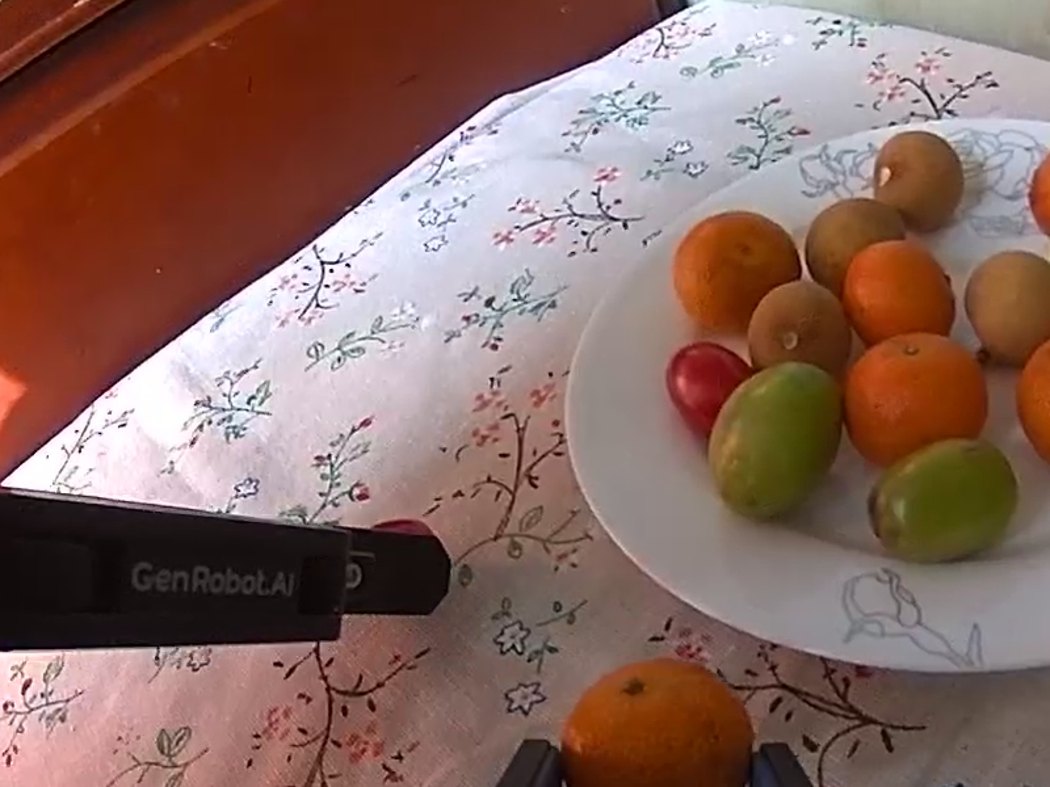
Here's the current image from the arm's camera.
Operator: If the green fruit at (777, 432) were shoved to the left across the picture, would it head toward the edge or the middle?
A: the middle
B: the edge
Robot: A
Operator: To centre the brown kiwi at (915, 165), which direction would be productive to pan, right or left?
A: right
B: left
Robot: A
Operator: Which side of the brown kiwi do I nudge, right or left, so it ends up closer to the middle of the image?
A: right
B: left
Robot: A
